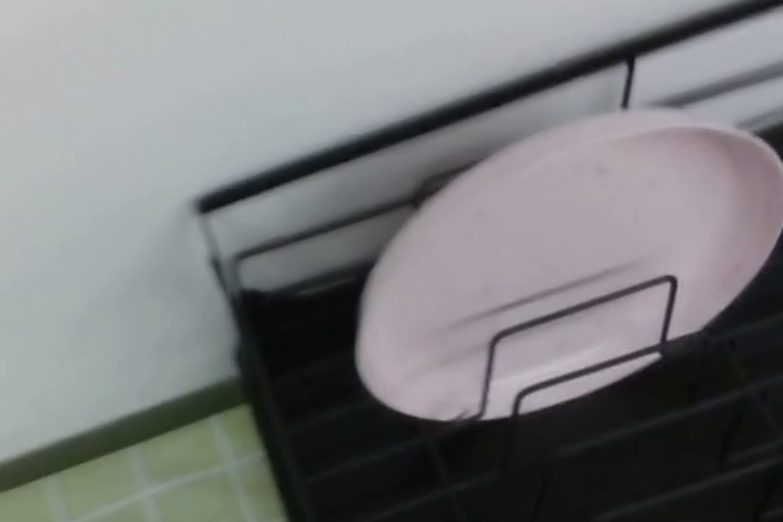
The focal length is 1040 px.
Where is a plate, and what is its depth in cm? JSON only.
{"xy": [603, 205], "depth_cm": 43.6}
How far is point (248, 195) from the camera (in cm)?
47.5
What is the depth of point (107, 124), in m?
0.417
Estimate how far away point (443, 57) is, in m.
0.435
